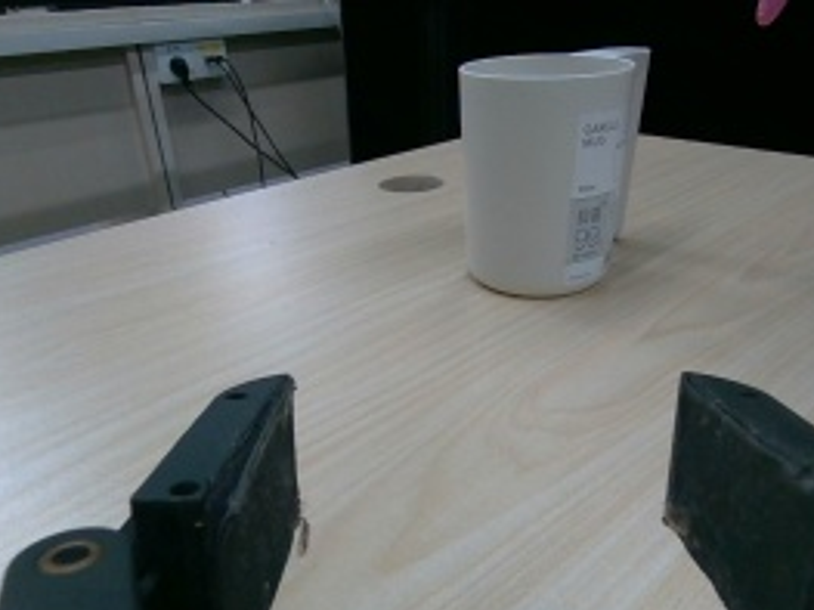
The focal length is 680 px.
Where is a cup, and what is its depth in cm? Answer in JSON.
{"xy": [546, 100], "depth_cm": 26.3}
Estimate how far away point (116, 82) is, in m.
1.408
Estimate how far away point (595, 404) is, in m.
0.236
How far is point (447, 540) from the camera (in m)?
0.181
